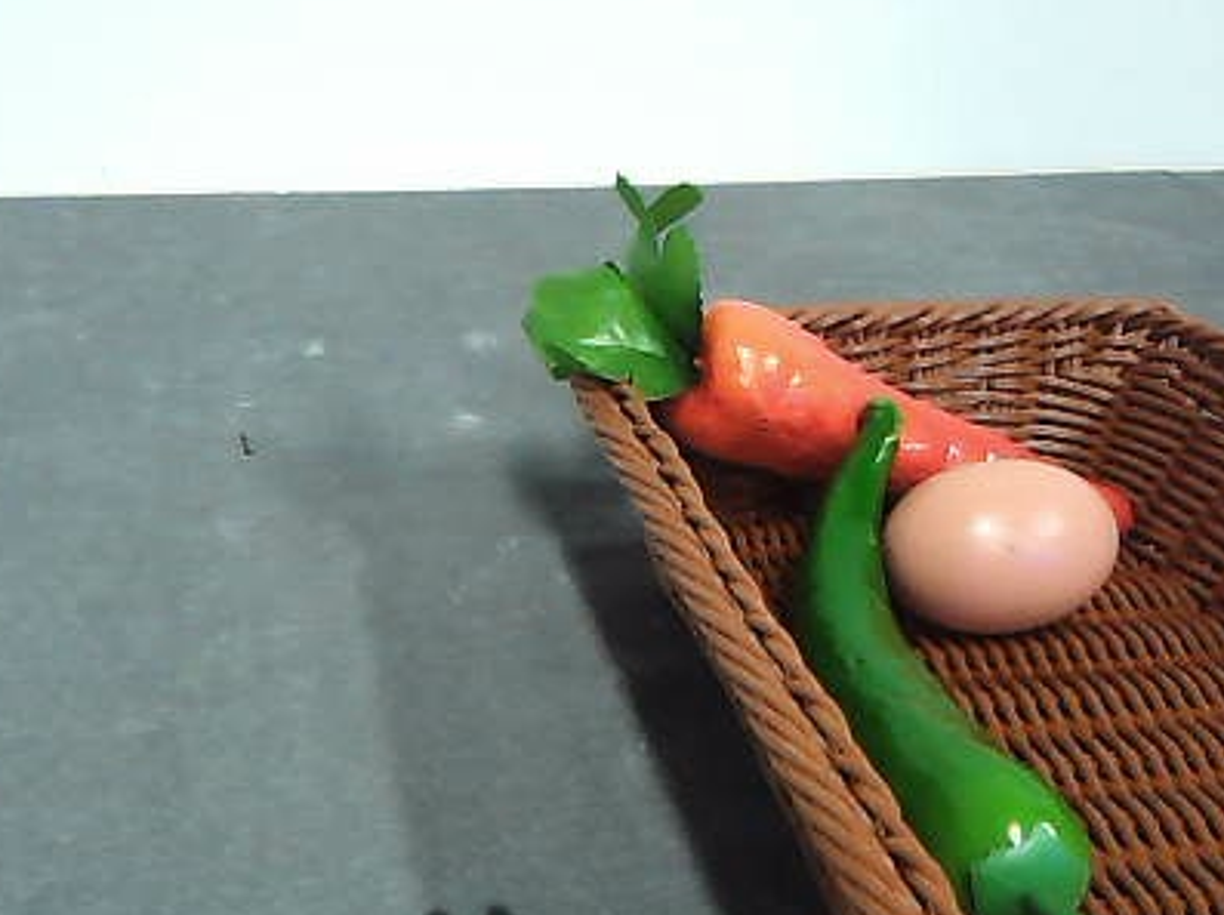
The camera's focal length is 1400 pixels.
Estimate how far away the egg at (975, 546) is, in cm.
34.5
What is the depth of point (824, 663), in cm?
31.2
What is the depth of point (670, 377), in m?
0.378
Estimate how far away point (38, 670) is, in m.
0.370
